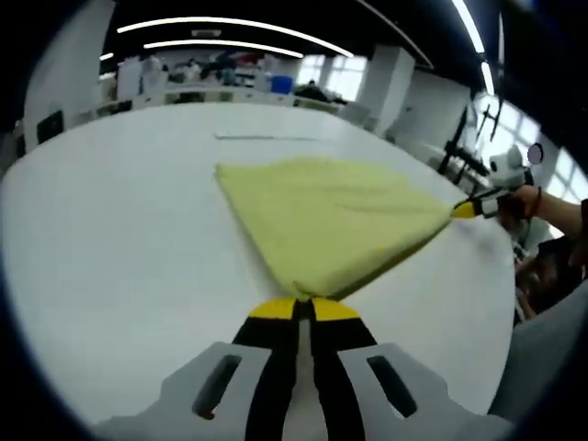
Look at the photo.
How far does the camera sit from the surface at x=379, y=93? Tell me briefly.

3.53 m from the camera.

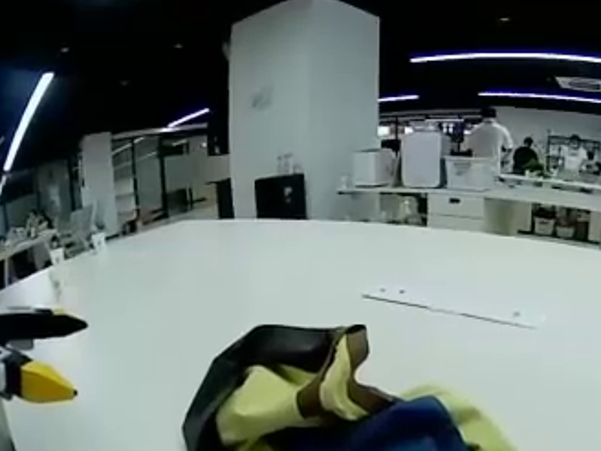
How far does the camera sit from the surface at x=301, y=239? Tell me briefly.

1.18 m from the camera.

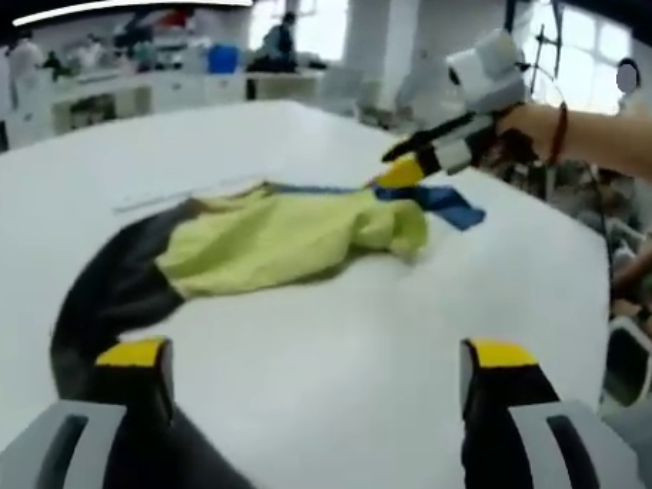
How far does the camera sit from the surface at x=290, y=71? Tell me briefly.

2.47 m from the camera.

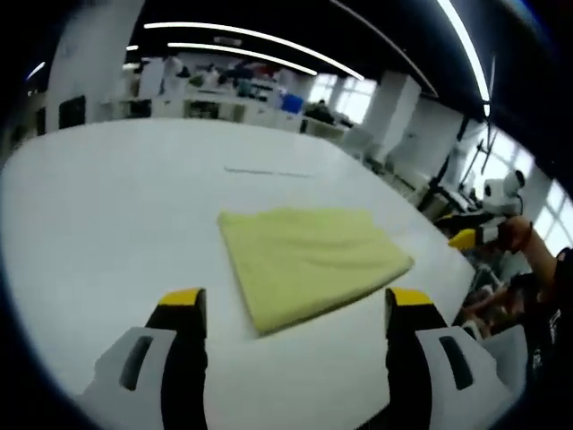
How far does the camera sit from the surface at x=267, y=293? Tell me briefly.

0.23 m from the camera.

